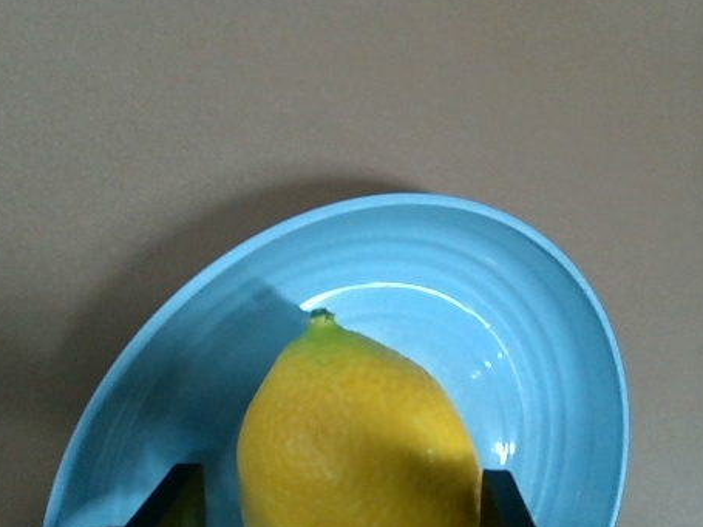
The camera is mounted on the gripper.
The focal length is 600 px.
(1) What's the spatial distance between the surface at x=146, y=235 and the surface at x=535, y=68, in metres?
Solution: The distance separating the surface at x=146, y=235 and the surface at x=535, y=68 is roughly 0.146 m.
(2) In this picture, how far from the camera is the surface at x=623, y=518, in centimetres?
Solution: The camera sees the surface at x=623, y=518 at a depth of 26.8 cm.
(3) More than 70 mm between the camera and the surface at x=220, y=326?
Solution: Yes.
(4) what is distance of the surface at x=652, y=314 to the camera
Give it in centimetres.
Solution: From where the picture was taken, the surface at x=652, y=314 is about 25.9 cm away.
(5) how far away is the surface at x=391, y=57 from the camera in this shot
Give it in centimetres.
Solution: The surface at x=391, y=57 appears at a camera distance of 19.1 cm.
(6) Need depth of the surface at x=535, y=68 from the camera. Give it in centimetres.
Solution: In this image, the depth of the surface at x=535, y=68 is roughly 21.5 cm.
